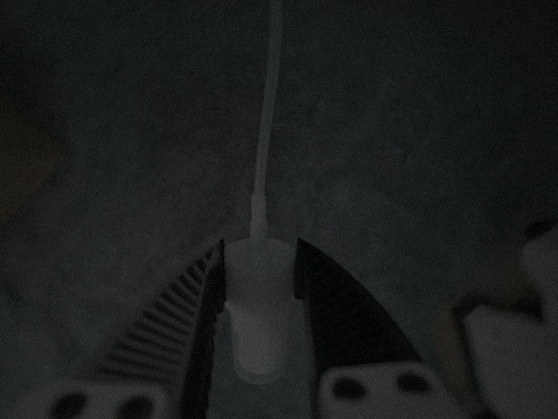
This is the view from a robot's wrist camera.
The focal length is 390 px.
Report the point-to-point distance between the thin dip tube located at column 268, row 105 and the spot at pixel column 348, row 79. about 3.6 cm
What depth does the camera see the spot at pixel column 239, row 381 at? about 19.4 cm
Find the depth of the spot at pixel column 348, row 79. about 16.8 cm
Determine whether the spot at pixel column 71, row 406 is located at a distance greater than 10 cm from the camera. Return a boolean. false
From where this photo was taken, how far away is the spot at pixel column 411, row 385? about 7.8 cm
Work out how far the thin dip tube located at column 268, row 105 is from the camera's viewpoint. about 17.2 cm
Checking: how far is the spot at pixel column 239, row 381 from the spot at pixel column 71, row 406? about 13.2 cm
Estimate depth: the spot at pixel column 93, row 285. about 19.0 cm
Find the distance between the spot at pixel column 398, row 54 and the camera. about 16.5 cm
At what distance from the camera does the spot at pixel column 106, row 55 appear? about 17.2 cm
